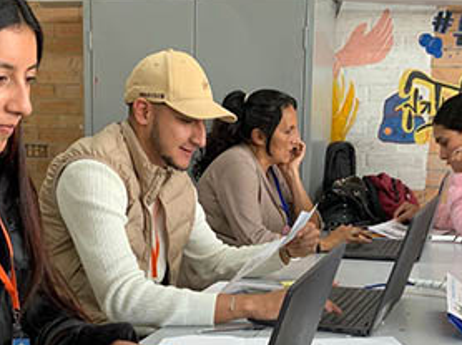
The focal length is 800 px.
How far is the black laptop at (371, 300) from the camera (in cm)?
194.7
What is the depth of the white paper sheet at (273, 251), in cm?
209.2
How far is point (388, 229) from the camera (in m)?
3.42
